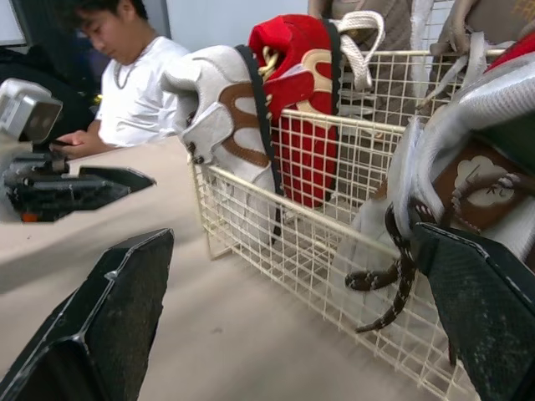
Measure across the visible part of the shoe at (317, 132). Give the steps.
True size ≈ 15.1 cm
Endpoints: (315, 18), (319, 206)
Apparent size = √((319 - 315)² + (206 - 18)²) = 188 px
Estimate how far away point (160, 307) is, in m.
0.088
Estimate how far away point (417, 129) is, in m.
0.118
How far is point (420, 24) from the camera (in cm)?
27.1
